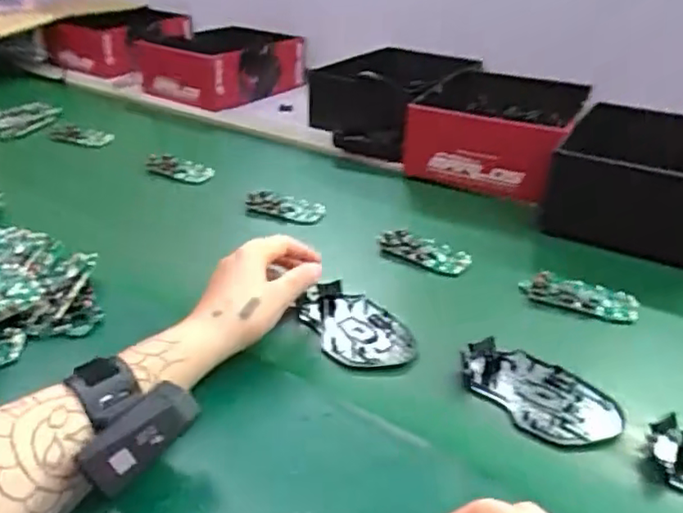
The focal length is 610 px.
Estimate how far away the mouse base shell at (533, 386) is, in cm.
45.3
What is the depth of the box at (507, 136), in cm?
82.2
